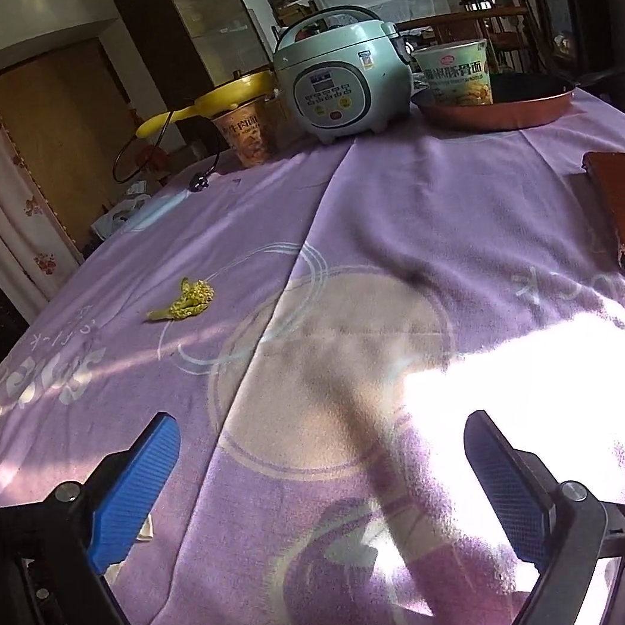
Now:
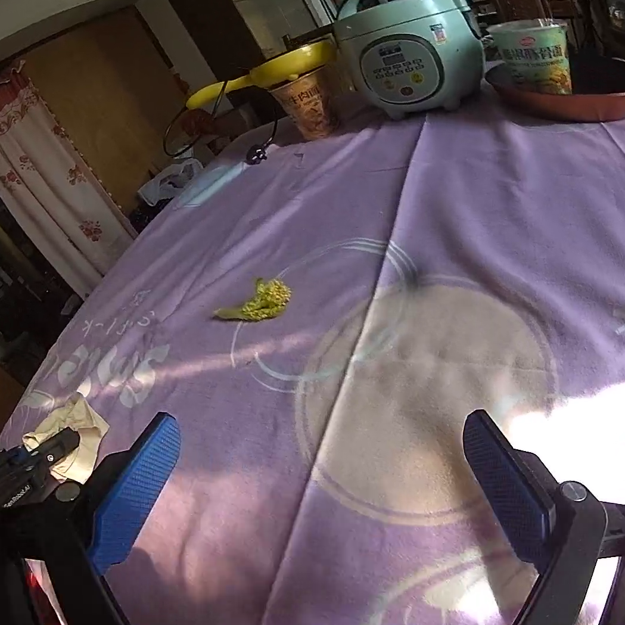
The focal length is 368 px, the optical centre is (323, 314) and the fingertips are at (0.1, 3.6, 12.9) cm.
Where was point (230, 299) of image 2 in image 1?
[161, 304]
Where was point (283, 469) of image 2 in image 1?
[195, 440]
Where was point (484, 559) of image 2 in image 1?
[384, 510]
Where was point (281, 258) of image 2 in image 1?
[209, 267]
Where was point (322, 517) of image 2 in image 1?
[226, 480]
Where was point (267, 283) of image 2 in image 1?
[192, 283]
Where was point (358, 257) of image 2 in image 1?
[276, 258]
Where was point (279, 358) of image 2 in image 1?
[199, 347]
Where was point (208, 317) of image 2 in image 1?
[141, 320]
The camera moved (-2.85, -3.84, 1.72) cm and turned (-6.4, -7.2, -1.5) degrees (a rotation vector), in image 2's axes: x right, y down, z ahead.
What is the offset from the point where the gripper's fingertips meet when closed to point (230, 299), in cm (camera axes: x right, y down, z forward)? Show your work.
In image 1: (161, 304)
Lens distortion: small
Without the rotation = (161, 304) rotated by (6.4, 7.2, 1.5) degrees = (213, 260)
Shift in y = 260 − 299 = -39 px
Pixels from centre = 260 − 314 = -54 px
Depth = (focal length × move down − pixels from centre × move ahead) ÷ shift = (368 × (-3.84) − (-54) × 1.72) ÷ (-39) = (-1413.12 − (-92.88)) ÷ (-39) = -1320.24 ÷ (-39) = 33.9 cm
Right of the camera ≈ -8.7 cm
Down from the camera ≈ -1.4 cm
From the fingertips = (right, down, depth) − fingertips = (-8.7, -1.4, 33.9) − (0.1, 3.6, 12.9) = (-8.8, -5.0, 21.0) cm
Between the fingers? no
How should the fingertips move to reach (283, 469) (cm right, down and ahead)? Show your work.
In image 1: (195, 440)
Lens distortion: large, but it mostly cancels out here
Without the rotation = (195, 440) rotated by (6.4, 7.2, 1.5) degrees = (245, 390)
Shift in y = 390 − 469 = -79 px
Pixels from centre = 390 − 314 = 76 px
Depth = (focal length × move down − pixels from centre × move ahead) ÷ shift = (368 × (-3.84) − 76 × 1.72) ÷ (-79) = (-1413.12 − 130.72) ÷ (-79) = -1543.84 ÷ (-79) = 19.5 cm
Right of the camera ≈ -2.2 cm
Down from the camera ≈ 8.8 cm
From the fingertips = (right, down, depth) − fingertips = (-2.2, 8.8, 19.5) − (0.1, 3.6, 12.9) = (-2.3, 5.2, 6.6) cm
Between the fingers? no
